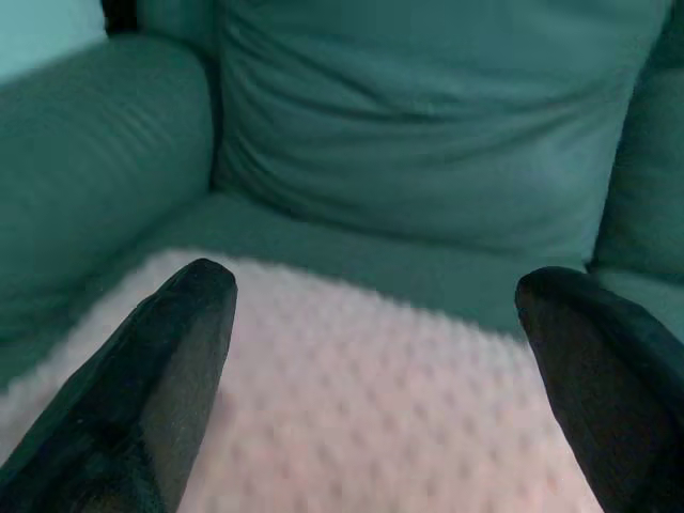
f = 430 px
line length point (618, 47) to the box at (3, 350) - No box in view.
point-to-point distance point (352, 426)–point (440, 407) - 5.2 cm.
